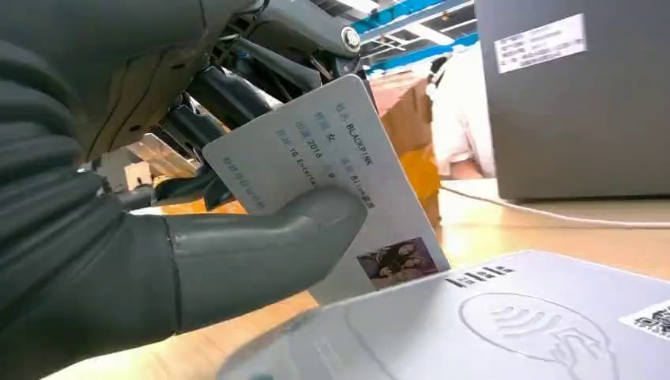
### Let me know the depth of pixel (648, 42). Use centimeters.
28.2 centimeters

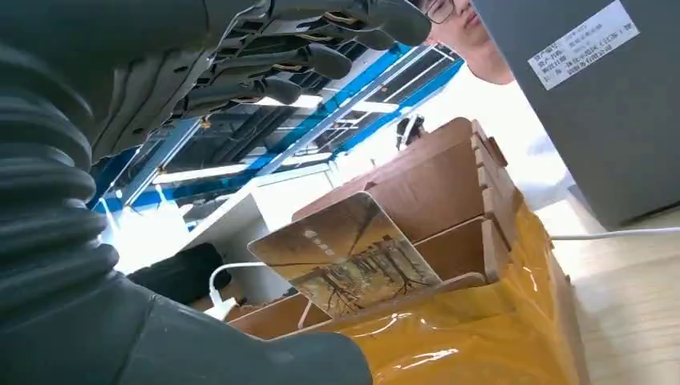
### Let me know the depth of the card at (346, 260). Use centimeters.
13.2 centimeters

